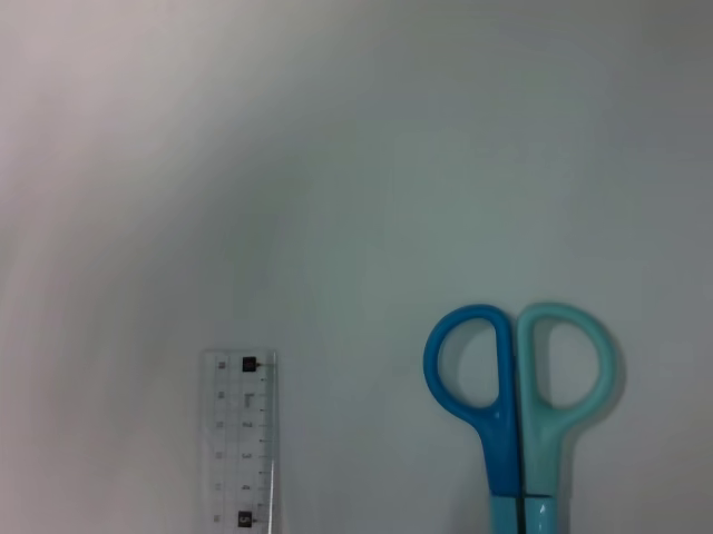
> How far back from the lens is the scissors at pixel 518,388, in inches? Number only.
7.8
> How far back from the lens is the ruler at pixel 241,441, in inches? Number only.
9.0
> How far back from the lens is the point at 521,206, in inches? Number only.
8.1
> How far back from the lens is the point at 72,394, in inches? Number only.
10.1
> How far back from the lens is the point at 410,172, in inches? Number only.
8.6
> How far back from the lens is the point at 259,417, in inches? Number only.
9.0
